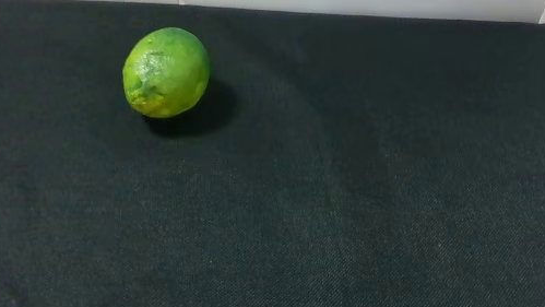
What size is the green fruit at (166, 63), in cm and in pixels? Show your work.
Real span ~ 7.4 cm
Edge pixels: (166, 27), (166, 118)
Span in the image = 118 - 27 = 91 px
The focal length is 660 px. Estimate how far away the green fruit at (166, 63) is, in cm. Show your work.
Depth = focal length * real span / span in the image = 660 * 7.4 / 91 = 53.7 cm
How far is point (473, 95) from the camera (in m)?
0.629
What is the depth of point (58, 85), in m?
0.560
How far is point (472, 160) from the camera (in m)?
0.566
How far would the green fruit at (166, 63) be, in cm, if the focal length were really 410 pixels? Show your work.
Depth = focal length * real span / span in the image = 410 * 7.4 / 91 = 33.3 cm
